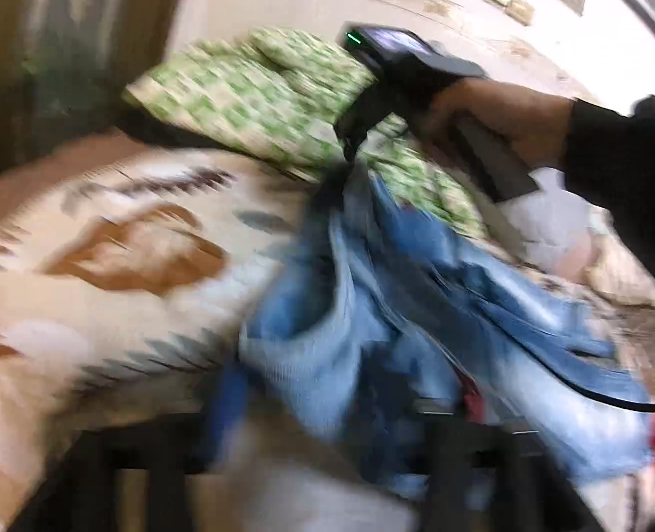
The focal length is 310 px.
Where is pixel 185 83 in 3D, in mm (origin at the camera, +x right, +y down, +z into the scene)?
(-208, -278, 367)

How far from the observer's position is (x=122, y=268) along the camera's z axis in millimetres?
181

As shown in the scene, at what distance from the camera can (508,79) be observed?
71.6cm

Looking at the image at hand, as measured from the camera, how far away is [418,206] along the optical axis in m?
0.50

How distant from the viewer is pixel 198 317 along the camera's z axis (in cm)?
17.8

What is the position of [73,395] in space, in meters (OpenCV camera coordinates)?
(-0.126, 0.065, 0.104)

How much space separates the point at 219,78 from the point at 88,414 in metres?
0.47

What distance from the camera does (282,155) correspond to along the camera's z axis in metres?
0.43

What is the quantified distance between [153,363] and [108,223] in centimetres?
14.1

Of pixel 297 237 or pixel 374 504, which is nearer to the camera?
pixel 374 504

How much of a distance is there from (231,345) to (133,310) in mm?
67

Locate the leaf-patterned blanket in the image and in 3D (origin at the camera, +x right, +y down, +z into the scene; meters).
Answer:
[69, 276], at (-0.176, 0.007, 0.156)

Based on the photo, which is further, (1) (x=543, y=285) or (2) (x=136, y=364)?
(1) (x=543, y=285)

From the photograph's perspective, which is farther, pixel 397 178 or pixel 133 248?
pixel 397 178

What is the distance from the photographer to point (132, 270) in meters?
0.18

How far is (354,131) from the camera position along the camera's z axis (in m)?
0.26

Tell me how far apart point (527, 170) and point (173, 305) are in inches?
9.83

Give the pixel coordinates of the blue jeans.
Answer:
[429,286]

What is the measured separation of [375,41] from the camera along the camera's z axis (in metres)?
0.19
